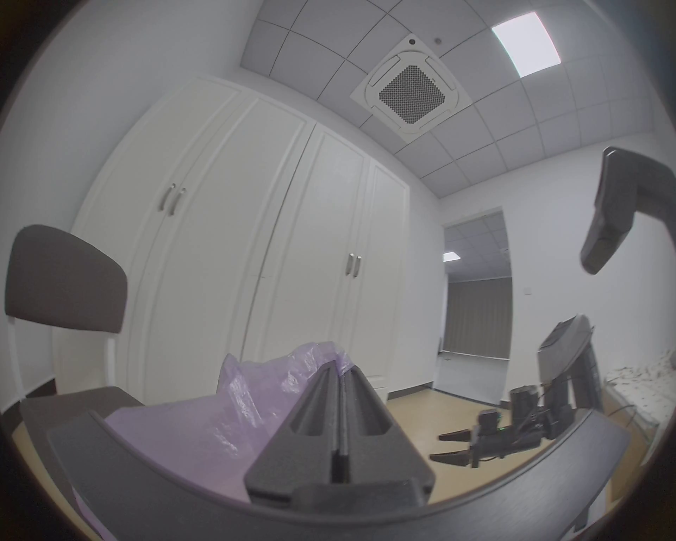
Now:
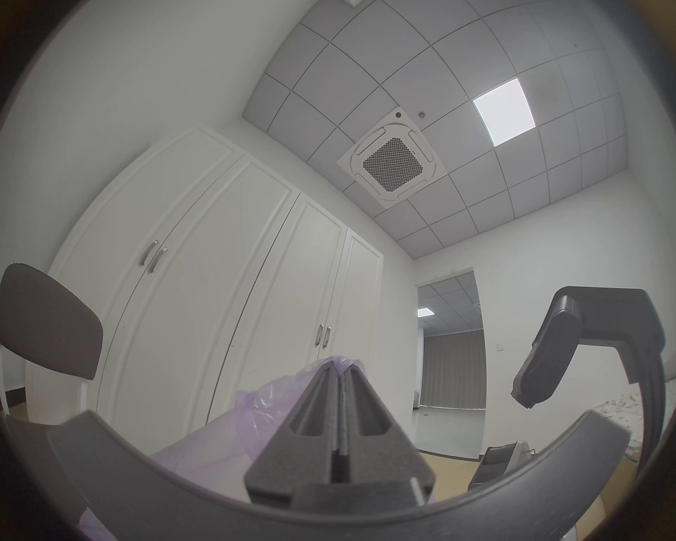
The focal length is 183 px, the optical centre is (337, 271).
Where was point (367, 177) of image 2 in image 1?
[384, 109]
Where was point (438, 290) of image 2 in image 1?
[465, 233]
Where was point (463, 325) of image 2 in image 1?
[488, 271]
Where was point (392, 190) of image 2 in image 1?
[413, 121]
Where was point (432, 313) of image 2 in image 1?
[458, 257]
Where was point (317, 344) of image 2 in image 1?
[348, 274]
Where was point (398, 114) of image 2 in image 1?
[412, 41]
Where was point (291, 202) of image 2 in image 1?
[308, 133]
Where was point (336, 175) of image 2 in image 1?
[350, 111]
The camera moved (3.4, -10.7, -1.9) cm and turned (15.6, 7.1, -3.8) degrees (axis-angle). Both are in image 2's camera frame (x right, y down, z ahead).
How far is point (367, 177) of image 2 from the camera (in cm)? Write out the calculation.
In image 1: (384, 109)
Lens distortion: too large to triangulate
Depth ≈ 201.3 cm
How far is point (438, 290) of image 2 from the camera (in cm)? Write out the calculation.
In image 1: (465, 233)
Lens distortion: too large to triangulate
Depth ≈ 387.8 cm
